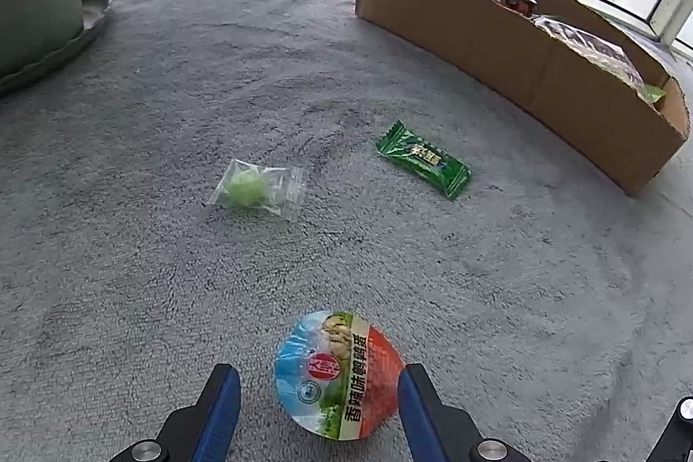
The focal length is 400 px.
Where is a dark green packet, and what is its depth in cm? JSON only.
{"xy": [397, 146], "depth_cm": 19.0}
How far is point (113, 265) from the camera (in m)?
0.144
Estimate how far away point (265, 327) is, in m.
0.141
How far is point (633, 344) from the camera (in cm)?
15.6
